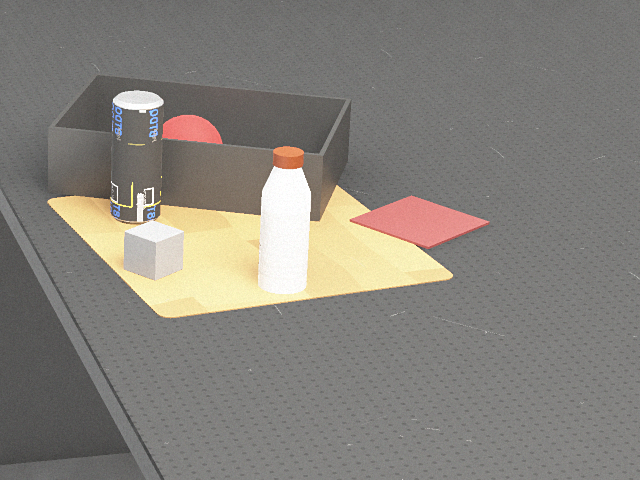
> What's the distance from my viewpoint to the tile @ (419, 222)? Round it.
261cm
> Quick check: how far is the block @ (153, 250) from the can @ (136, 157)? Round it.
16cm
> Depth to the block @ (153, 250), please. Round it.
241cm
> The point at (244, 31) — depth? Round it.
324cm
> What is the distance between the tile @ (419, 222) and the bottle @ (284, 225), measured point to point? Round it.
26cm
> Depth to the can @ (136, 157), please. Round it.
253cm
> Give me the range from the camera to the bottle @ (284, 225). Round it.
238cm
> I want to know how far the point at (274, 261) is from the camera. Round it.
240cm
